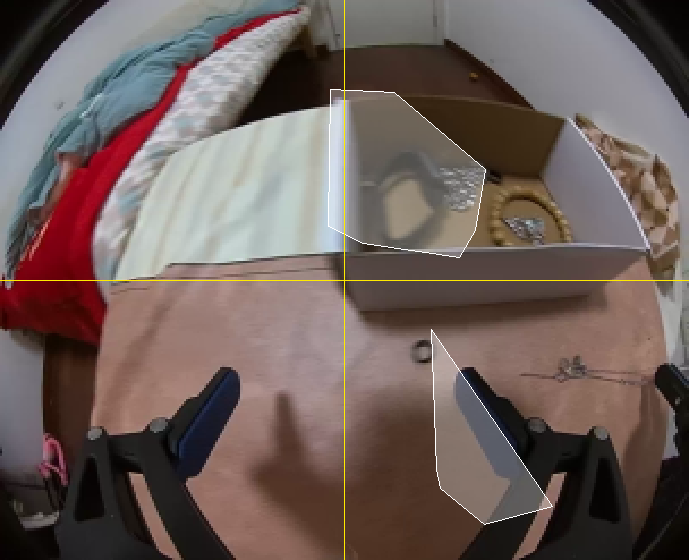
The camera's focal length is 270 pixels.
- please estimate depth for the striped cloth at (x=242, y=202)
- Approximately 211 millimetres.
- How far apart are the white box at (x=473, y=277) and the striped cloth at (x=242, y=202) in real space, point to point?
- About 195 millimetres.
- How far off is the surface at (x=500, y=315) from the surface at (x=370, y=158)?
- It's about 145 millimetres.
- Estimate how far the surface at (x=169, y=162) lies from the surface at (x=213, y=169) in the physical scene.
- Somewhere around 117 millimetres.
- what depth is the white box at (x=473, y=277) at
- Estimated at 110 millimetres.
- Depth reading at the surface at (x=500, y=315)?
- The camera is 145 millimetres from the surface at (x=500, y=315).
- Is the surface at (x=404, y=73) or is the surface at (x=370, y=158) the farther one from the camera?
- The surface at (x=404, y=73) is further.
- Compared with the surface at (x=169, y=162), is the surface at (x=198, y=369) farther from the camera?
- No
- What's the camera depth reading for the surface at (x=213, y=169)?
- About 244 millimetres from the camera.
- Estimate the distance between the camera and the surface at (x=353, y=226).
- The camera is 125 millimetres from the surface at (x=353, y=226).
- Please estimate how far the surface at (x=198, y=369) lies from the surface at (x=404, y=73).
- About 1677 millimetres, straight-line.
